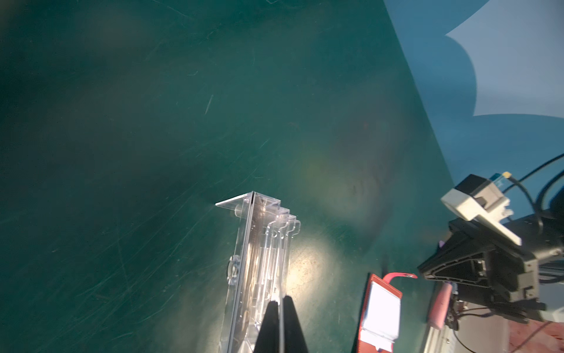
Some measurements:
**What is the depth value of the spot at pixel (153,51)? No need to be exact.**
186 millimeters.

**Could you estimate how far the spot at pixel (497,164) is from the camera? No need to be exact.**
539 millimeters.

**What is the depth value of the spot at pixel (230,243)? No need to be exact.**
210 millimeters.

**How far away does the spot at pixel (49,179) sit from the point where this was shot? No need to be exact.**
143 millimeters.

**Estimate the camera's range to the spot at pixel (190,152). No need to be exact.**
196 millimeters.

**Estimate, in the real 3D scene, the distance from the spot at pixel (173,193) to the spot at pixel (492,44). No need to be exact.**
680 millimeters.

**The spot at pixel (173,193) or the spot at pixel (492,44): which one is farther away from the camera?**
The spot at pixel (492,44).

